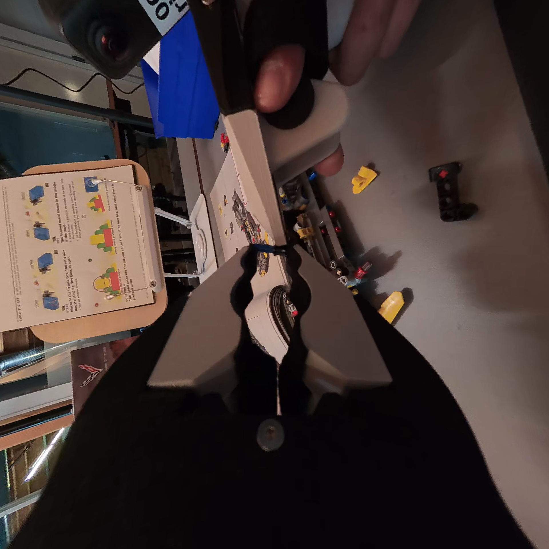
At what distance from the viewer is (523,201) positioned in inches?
4.54

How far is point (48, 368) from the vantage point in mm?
2946

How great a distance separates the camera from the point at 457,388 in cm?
14.9

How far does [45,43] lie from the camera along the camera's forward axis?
3.425 m

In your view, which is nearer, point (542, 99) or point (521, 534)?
point (521, 534)

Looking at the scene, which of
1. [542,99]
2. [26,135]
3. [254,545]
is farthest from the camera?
[26,135]

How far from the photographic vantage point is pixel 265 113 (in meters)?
0.110

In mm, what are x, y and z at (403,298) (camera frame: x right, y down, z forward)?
(96, 18, 172)

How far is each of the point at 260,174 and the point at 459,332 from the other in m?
0.153

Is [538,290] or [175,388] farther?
[538,290]

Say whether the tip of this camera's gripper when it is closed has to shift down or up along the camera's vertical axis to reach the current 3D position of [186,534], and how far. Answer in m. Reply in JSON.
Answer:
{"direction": "down", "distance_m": 0.057}

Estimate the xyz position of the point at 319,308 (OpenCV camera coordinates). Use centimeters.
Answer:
(1.7, 1.3, 8.9)

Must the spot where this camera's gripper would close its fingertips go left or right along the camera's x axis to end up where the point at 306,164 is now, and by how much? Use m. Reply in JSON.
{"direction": "right", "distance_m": 0.020}

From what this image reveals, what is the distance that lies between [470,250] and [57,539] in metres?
0.188

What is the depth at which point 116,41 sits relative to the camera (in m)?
0.137

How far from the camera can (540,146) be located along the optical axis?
0.103m

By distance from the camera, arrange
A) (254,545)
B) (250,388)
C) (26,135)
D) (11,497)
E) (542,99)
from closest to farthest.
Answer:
1. (254,545)
2. (542,99)
3. (250,388)
4. (11,497)
5. (26,135)

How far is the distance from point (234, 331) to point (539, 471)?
0.592 ft

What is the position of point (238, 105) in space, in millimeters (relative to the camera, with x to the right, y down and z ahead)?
(-15, -72, 98)

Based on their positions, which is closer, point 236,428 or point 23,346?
point 236,428

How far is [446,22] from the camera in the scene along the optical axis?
132 millimetres

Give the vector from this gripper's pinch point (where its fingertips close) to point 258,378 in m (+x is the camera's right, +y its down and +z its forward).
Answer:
(-0.013, 0.099, 0.035)

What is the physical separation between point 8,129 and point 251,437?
16.560 ft

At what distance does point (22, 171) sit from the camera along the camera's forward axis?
312.2 cm

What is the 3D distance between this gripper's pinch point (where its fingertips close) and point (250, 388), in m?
0.146

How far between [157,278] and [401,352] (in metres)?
0.456

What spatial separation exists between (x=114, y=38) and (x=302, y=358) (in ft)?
0.670
